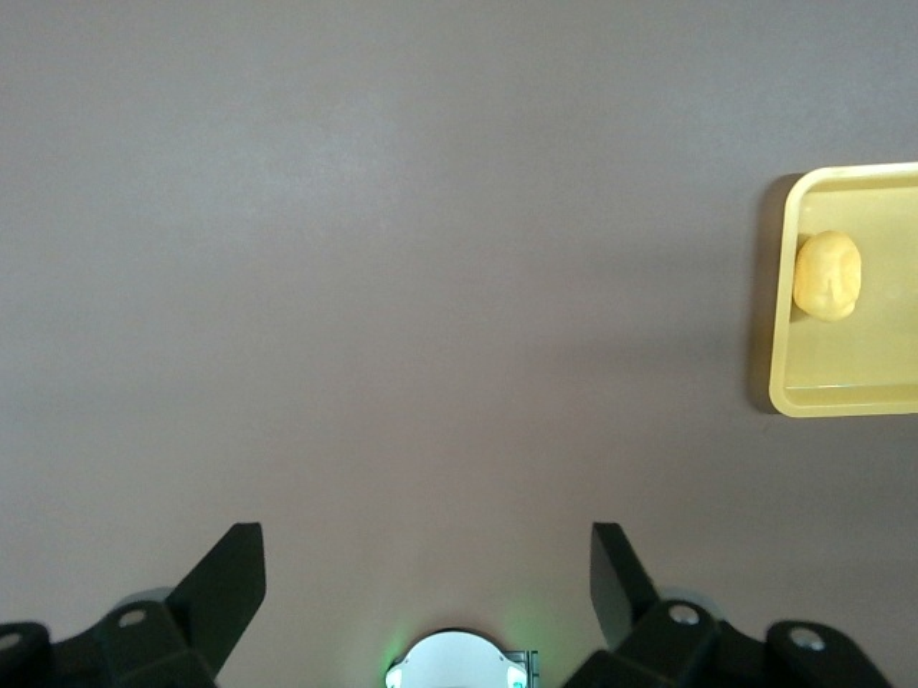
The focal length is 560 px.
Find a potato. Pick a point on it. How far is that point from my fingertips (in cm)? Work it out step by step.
Where the fingertips would meet: pixel (428, 560), depth ≈ 16.4 cm
Potato: pixel (828, 277), depth ≈ 55.2 cm
Ahead = object depth − fingertip depth = 55.2 − 16.4 = 38.8 cm
Right of the fingertips ≈ 37.6 cm
Down from the fingertips ≈ -13.5 cm
Distance = √(ahead² + right² + down²) = √(38.8² + 37.6² + (-13.5)²) = 55.7 cm
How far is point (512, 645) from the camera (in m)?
0.724
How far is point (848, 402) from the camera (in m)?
0.607
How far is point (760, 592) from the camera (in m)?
0.682
